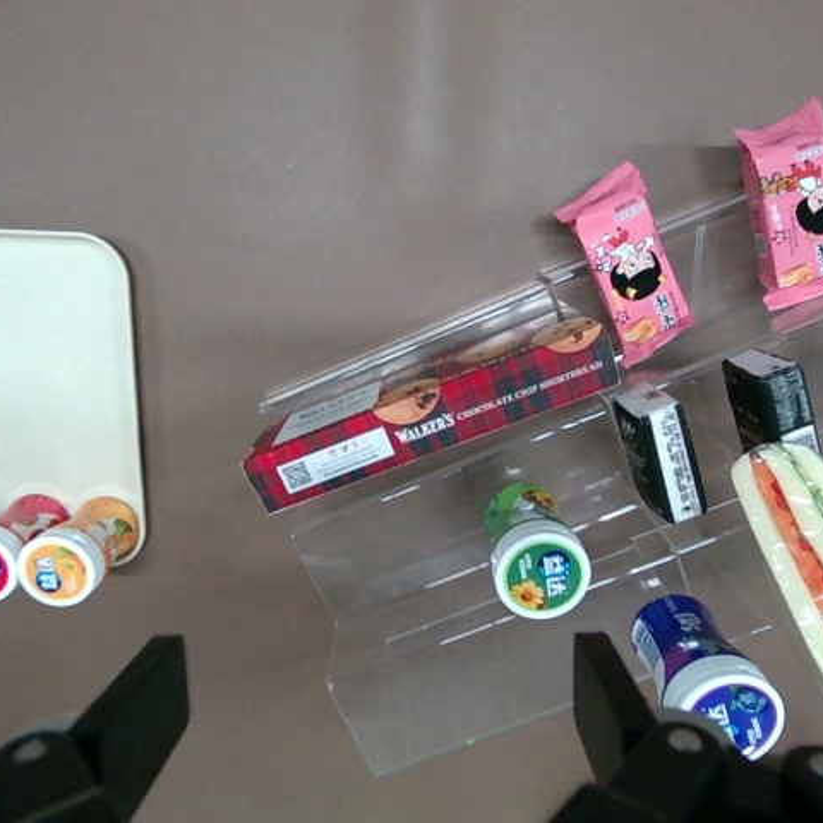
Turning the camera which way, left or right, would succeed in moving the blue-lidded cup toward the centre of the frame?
Right.
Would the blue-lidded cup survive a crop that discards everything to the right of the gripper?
No.
